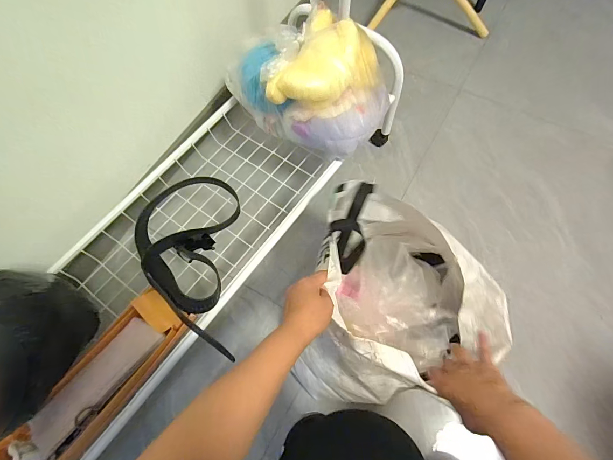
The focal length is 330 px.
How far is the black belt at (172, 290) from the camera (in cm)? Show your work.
Endpoints: (219, 178), (213, 347)
Real span ~ 30.7 cm
Apparent span = sqrt((219 - 213)**2 + (347 - 178)**2) = 169 px
Depth = focal length * real span / apparent span = 330 * 30.7 / 169 = 59.9 cm
